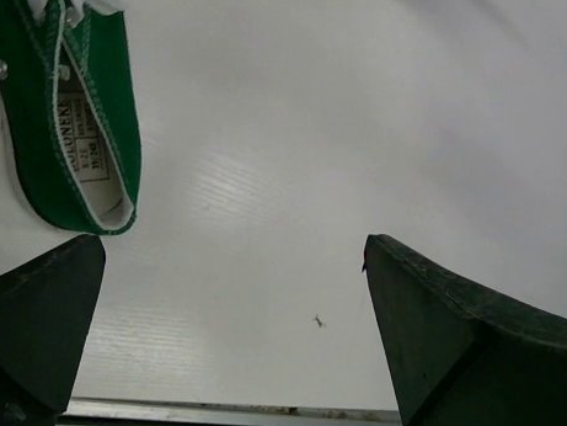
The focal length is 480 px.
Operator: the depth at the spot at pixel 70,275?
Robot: about 12.3 centimetres
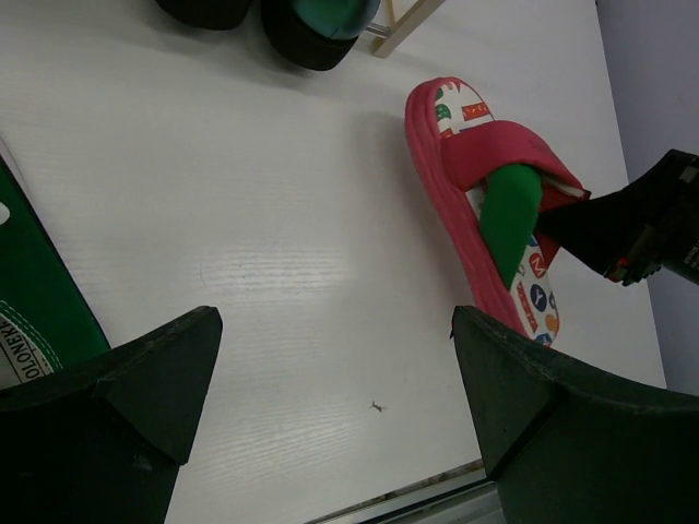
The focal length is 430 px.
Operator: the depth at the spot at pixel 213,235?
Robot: about 31.2 centimetres
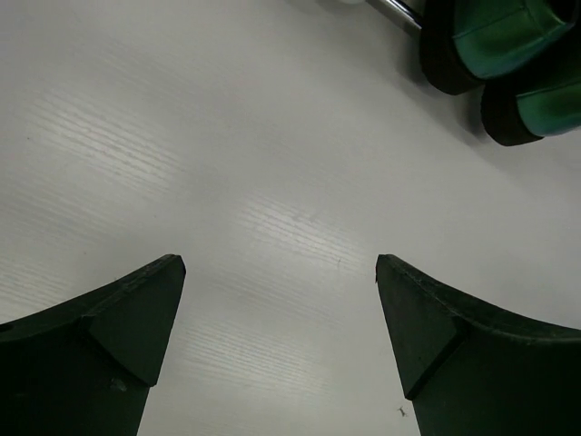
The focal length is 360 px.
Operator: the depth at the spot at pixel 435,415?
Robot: about 9.3 centimetres
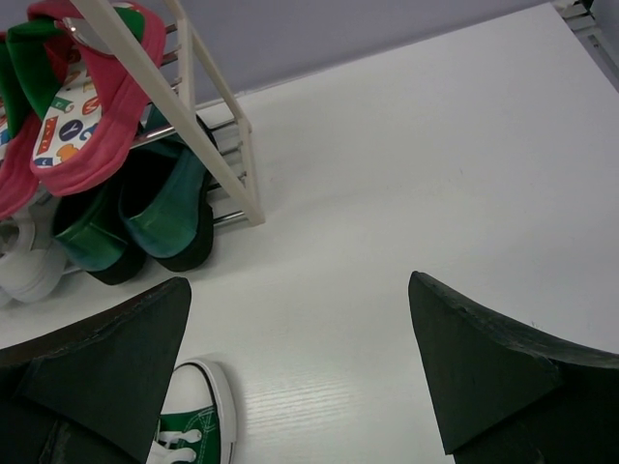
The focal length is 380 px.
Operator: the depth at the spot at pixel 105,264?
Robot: about 45.4 centimetres
